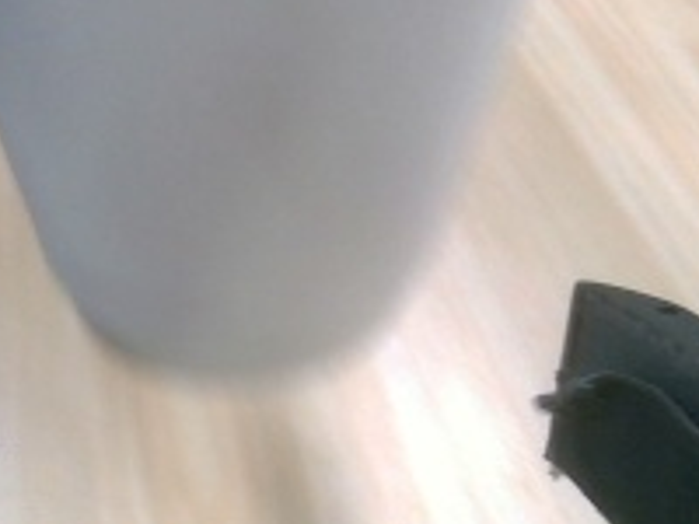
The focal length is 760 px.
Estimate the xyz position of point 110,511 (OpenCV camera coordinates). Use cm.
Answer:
(-5.4, 5.7, 16.5)

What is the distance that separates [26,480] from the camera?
16.6cm

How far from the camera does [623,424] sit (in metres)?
0.090

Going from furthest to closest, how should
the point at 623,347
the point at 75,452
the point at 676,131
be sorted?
the point at 676,131 → the point at 75,452 → the point at 623,347

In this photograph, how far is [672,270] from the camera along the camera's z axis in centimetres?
21.5

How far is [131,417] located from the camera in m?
0.178

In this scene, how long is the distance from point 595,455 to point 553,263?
123 mm

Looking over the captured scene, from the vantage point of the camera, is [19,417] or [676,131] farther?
[676,131]

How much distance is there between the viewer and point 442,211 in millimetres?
216

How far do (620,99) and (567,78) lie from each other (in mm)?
17

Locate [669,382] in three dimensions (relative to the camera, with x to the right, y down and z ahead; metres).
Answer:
(0.032, 0.012, 0.084)

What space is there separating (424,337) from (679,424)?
0.389 feet

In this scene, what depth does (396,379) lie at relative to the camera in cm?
19.0

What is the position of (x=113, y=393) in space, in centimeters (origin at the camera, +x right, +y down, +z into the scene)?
(-5.8, 3.3, 18.1)

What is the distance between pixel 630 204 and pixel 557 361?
0.186 feet

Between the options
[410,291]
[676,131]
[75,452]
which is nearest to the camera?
[75,452]

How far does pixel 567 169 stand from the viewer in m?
0.233

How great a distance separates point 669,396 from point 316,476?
0.105 m

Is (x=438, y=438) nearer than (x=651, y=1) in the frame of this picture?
Yes

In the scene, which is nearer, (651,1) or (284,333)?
(284,333)

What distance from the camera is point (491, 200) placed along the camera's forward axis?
225 millimetres

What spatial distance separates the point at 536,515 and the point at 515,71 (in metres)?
0.141

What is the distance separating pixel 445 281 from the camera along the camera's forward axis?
0.208 meters
